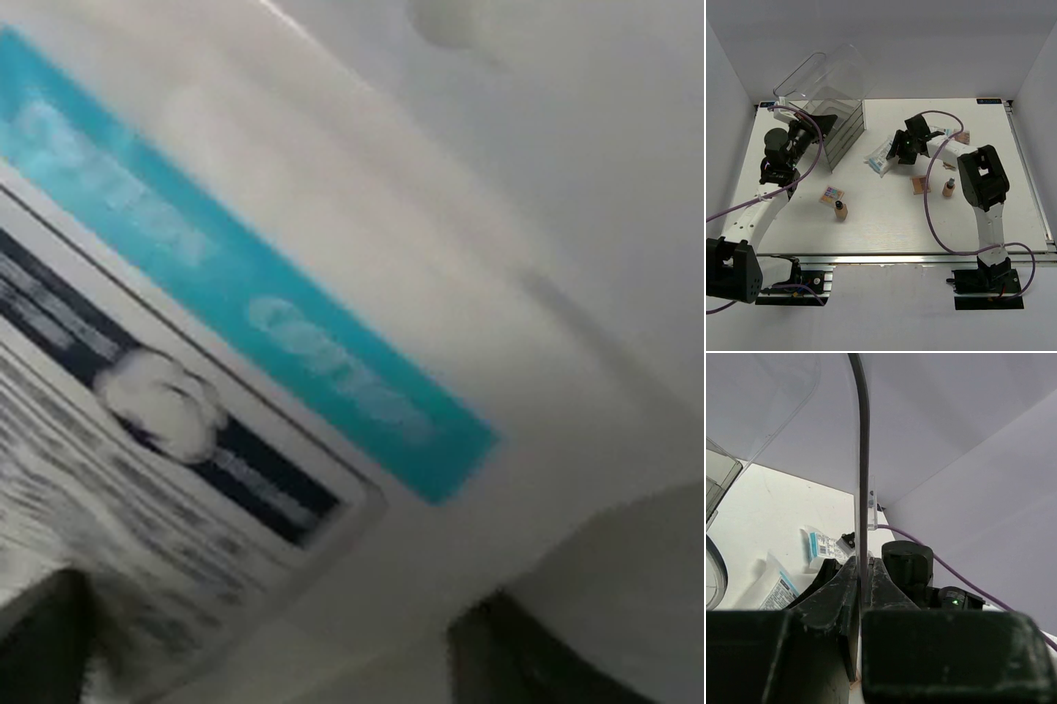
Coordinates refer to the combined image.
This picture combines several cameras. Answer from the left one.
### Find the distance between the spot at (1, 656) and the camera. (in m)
Around 0.107 metres

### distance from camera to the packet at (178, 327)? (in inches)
Around 4.3 inches

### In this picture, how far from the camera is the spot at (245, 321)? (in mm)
Around 109 millimetres

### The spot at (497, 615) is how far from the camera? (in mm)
Around 125 millimetres

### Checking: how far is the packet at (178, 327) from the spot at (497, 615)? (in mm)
Around 51 millimetres

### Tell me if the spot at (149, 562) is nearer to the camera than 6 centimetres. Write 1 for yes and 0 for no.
0

